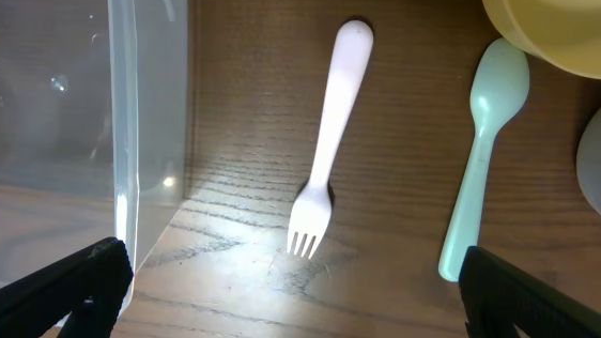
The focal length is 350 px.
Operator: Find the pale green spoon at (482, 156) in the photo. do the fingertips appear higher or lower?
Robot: lower
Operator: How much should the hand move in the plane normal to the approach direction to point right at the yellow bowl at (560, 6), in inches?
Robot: right: 6.1 inches; up: 2.4 inches
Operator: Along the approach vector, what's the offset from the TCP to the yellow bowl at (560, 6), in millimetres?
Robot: 141 millimetres
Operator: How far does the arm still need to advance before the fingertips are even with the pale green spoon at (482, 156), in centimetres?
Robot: 12.1 centimetres
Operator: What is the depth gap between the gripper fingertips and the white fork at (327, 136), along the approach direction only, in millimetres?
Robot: 129 millimetres
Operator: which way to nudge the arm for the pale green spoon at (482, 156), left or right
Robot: right
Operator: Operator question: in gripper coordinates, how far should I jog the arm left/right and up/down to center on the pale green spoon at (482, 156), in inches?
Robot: right: 4.7 inches; down: 1.0 inches
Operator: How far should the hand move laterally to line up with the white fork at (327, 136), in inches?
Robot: right: 0.9 inches
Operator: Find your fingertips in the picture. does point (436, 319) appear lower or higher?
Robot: lower
